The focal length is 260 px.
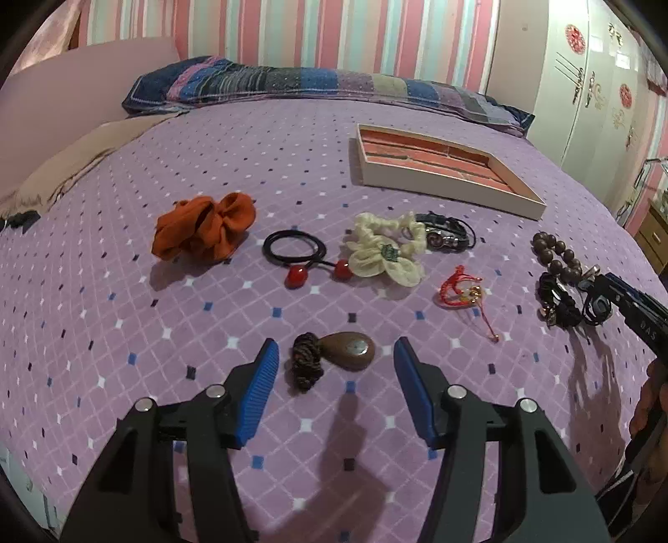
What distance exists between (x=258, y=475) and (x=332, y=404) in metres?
0.07

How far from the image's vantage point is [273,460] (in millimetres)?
116

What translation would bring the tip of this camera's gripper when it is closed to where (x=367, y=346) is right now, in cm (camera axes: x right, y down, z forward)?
(2.1, 1.1, 2.8)

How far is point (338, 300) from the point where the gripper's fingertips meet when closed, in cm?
6.5

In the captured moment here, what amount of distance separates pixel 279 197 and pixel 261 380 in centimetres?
25.1

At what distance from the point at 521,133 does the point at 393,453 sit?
1.67 meters

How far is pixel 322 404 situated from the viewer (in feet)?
0.47

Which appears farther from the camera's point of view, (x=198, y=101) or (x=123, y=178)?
(x=198, y=101)

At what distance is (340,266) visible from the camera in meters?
0.20

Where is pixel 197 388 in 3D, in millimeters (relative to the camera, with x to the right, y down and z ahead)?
(-87, 72, 135)

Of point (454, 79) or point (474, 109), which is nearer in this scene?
point (474, 109)

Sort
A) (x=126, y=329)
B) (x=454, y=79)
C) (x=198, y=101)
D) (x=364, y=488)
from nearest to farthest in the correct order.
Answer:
(x=364, y=488) → (x=126, y=329) → (x=198, y=101) → (x=454, y=79)

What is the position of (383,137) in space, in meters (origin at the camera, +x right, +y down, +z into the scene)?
(0.105, -0.292, 0.489)

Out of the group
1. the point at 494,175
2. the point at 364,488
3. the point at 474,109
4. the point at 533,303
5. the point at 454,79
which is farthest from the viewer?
the point at 454,79

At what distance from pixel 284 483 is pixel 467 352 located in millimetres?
152

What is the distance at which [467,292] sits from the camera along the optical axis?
0.20m

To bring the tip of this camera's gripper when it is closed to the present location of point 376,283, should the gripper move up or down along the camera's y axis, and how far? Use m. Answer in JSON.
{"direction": "up", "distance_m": 0.027}

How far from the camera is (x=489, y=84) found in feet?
4.13

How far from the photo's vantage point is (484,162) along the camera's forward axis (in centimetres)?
50.2

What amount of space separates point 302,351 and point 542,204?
1.463 ft

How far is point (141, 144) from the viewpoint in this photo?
50.3cm

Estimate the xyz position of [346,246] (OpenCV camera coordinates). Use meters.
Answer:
(0.011, -0.025, 0.239)

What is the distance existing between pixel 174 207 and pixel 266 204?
0.12 metres

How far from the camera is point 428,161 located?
439 mm

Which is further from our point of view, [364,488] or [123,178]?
[123,178]

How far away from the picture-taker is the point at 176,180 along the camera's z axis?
1.062 ft

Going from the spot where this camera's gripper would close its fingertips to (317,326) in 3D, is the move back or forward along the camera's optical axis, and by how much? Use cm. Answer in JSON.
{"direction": "forward", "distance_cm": 4.5}
